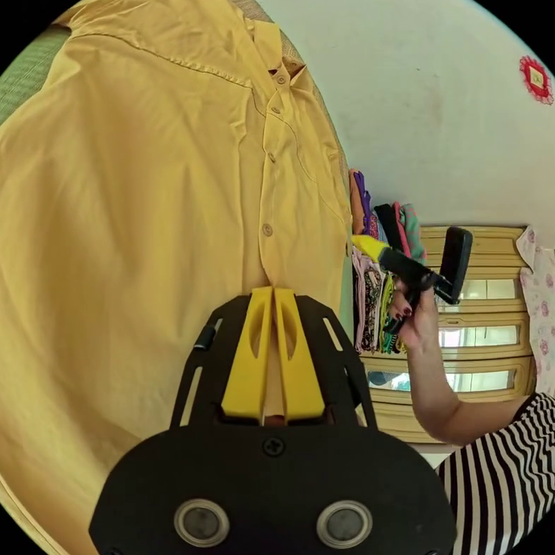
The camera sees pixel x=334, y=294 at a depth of 466 mm.
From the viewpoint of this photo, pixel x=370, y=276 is 854 mm away.
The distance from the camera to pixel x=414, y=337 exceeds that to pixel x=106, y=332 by 170 mm.
